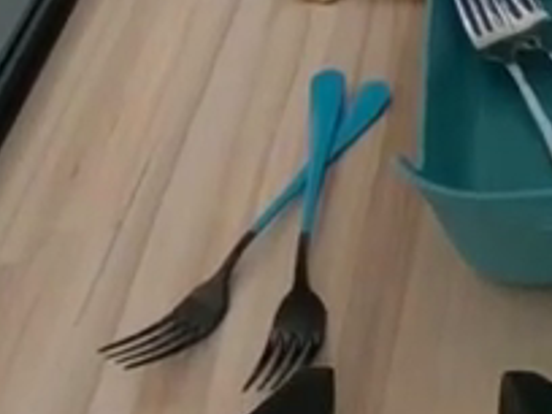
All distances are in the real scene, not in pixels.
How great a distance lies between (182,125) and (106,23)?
0.138 metres

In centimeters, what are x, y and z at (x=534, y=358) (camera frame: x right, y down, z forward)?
(10.5, 6.1, 34.5)

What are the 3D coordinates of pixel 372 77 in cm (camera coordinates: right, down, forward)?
(5.4, -7.1, 48.4)

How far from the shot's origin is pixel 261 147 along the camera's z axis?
480mm

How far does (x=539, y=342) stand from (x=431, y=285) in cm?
5.7

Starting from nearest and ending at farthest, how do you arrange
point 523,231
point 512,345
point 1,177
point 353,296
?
point 523,231
point 512,345
point 353,296
point 1,177

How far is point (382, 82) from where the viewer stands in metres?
0.477

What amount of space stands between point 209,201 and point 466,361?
173 mm

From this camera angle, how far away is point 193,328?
41.4 centimetres

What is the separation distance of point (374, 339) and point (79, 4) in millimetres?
373

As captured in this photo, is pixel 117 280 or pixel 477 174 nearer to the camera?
pixel 477 174

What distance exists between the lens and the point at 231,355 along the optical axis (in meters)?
0.400

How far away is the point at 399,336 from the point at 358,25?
216 millimetres

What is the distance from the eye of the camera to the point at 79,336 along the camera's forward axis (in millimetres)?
439

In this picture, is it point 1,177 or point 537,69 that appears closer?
point 537,69

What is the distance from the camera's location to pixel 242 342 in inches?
15.82

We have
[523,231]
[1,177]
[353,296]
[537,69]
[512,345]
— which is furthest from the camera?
[1,177]

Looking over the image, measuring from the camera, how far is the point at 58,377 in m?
0.428

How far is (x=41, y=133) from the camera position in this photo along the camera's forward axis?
555mm

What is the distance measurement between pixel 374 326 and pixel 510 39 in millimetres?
160

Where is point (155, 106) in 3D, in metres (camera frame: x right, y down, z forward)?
(-0.070, -0.059, 0.535)

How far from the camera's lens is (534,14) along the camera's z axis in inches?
16.91

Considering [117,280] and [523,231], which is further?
[117,280]
